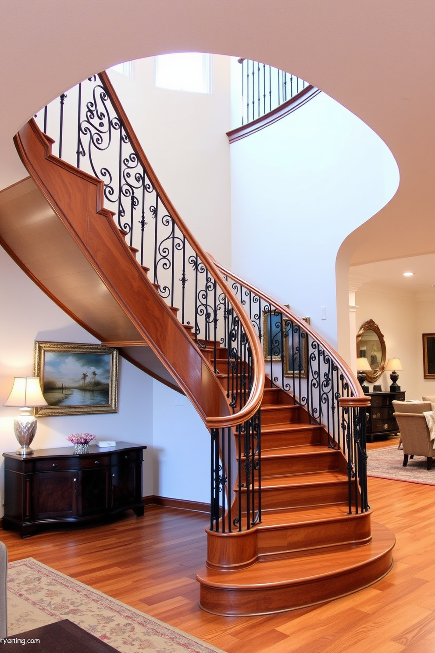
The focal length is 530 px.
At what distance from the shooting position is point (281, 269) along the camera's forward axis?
19.7 ft

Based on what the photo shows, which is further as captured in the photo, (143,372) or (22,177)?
(143,372)

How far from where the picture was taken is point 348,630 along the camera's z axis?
292 centimetres

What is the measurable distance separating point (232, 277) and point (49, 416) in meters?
2.27

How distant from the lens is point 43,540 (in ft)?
15.0

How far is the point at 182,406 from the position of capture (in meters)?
5.78

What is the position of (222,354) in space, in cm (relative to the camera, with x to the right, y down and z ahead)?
(6, 29, 546)

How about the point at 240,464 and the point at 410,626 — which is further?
the point at 240,464

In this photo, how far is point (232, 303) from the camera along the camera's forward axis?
164 inches

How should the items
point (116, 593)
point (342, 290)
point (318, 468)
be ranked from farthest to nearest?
point (342, 290) > point (318, 468) > point (116, 593)

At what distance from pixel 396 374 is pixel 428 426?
3688 millimetres

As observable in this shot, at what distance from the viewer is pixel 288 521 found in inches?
144

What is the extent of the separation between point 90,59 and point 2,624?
2301 millimetres

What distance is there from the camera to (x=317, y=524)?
3.68 meters

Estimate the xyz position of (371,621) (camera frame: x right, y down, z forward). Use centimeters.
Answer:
(88, 169, 303)

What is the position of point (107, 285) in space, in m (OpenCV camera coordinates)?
(-0.80, -0.30, 3.86)

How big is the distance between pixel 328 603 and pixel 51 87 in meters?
3.26

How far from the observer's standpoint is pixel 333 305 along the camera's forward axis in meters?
5.42

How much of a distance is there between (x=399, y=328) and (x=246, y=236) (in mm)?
7196

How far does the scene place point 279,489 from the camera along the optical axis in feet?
13.0

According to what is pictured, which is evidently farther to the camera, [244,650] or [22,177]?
[22,177]

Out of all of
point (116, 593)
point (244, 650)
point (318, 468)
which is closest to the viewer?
point (244, 650)

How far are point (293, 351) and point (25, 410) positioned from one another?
260 cm
